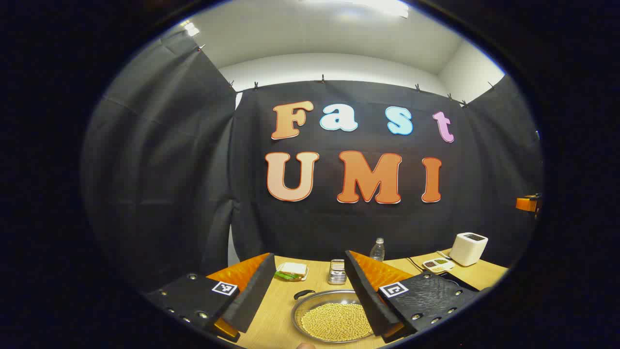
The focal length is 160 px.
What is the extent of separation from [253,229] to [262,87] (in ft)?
4.161

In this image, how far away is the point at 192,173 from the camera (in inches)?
25.77

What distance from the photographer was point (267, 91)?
1.045 metres

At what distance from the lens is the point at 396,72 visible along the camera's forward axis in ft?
3.003

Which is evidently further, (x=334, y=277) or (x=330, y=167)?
(x=330, y=167)

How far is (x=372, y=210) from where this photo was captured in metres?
0.802

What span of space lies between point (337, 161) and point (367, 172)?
18.8 cm

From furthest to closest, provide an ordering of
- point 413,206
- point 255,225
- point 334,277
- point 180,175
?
1. point 255,225
2. point 413,206
3. point 180,175
4. point 334,277

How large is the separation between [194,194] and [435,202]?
1.430m

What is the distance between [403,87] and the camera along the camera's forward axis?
0.864m

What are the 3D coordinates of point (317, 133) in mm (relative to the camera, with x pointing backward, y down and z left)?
(-918, -307, -51)

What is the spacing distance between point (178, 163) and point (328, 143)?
847mm

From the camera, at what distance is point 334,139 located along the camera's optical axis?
0.891 metres

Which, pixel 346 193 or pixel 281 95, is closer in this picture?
pixel 346 193

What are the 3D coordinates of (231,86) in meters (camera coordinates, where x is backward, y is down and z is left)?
(-0.923, -0.839, 0.634)

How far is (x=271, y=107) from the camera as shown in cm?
101.6

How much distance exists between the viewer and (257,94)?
1053 millimetres
